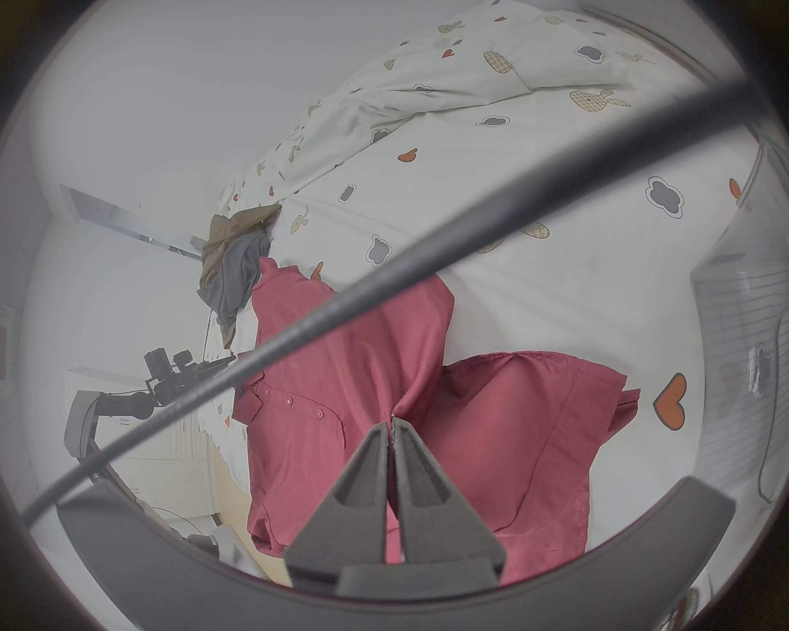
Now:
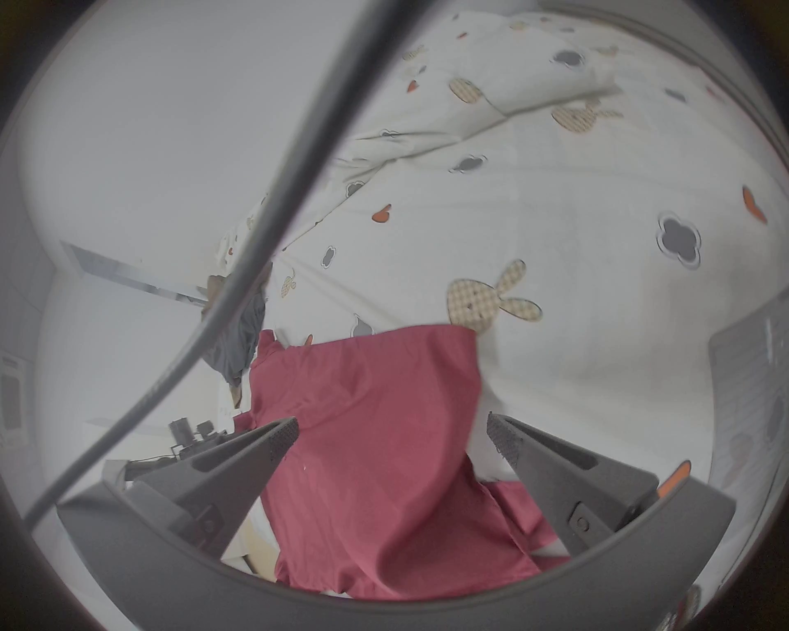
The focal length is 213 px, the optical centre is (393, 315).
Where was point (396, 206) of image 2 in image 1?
[422, 150]
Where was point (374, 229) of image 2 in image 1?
[398, 168]
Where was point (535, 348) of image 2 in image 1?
[542, 258]
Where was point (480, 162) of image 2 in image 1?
[503, 121]
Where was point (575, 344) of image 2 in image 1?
[576, 256]
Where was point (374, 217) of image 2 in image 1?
[399, 157]
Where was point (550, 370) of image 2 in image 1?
[555, 275]
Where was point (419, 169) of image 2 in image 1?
[447, 122]
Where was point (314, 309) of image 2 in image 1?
[327, 238]
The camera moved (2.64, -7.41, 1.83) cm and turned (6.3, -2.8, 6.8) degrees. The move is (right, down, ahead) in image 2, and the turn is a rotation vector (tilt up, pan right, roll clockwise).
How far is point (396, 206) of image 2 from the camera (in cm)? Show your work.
In image 1: (422, 150)
Lens distortion: too large to triangulate
Depth ≈ 28.7 cm
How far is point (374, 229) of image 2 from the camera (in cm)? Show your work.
In image 1: (398, 168)
Lens distortion: too large to triangulate
Depth ≈ 30.7 cm
